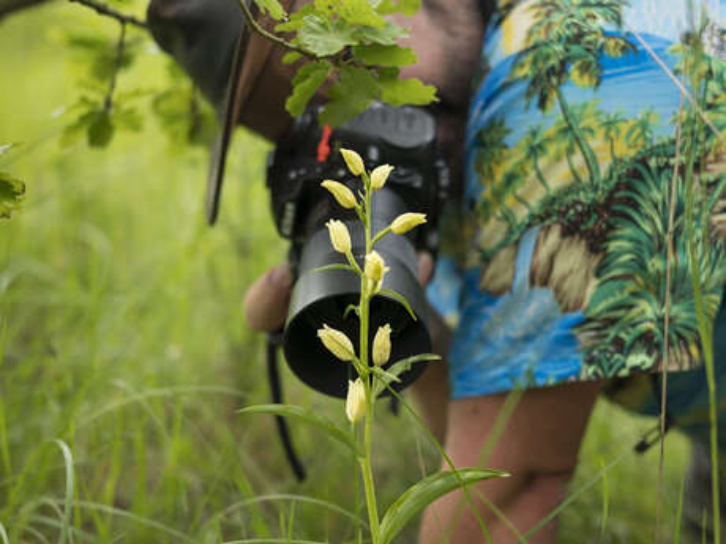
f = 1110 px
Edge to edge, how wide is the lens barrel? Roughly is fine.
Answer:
94 mm
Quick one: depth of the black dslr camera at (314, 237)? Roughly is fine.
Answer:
758 mm
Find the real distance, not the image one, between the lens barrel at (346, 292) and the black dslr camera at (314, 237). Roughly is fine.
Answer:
87 mm
